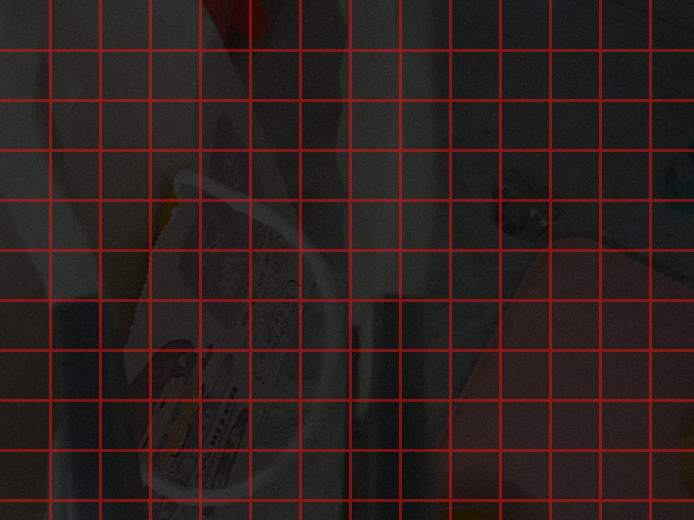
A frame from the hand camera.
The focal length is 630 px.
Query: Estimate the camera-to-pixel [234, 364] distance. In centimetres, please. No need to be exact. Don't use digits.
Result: thirty-five centimetres
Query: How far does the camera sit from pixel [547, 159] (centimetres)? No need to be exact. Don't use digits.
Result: fifty-three centimetres
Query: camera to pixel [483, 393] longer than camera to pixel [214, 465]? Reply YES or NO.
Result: YES
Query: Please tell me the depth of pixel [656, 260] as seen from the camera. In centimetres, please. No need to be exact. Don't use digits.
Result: fifty centimetres
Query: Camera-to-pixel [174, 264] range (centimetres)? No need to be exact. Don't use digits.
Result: twenty-four centimetres
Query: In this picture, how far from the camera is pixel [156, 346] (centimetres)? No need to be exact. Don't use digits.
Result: twenty-four centimetres
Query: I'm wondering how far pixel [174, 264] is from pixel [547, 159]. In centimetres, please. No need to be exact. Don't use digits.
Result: thirty-seven centimetres
